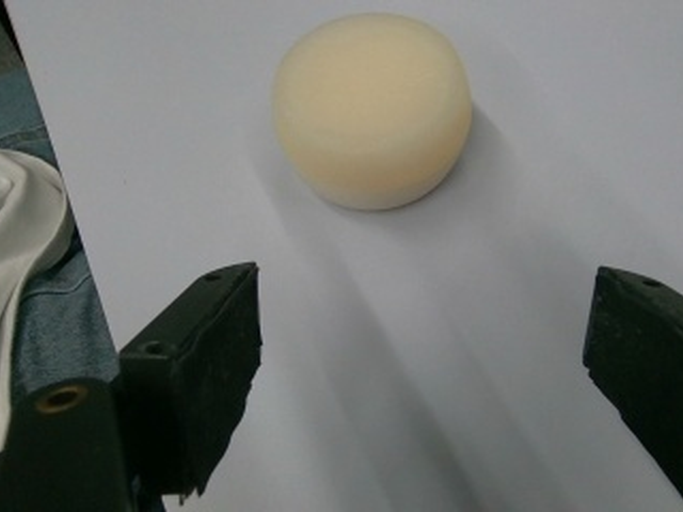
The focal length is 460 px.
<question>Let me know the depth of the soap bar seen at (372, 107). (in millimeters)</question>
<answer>About 137 mm.</answer>
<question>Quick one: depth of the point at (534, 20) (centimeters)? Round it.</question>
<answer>About 19 cm.</answer>
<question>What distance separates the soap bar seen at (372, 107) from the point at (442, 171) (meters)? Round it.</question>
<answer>About 0.03 m.</answer>
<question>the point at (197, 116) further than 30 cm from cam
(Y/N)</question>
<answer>N.</answer>
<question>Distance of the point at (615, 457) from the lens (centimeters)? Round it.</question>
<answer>About 12 cm.</answer>
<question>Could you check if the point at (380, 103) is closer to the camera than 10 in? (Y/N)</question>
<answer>Y.</answer>
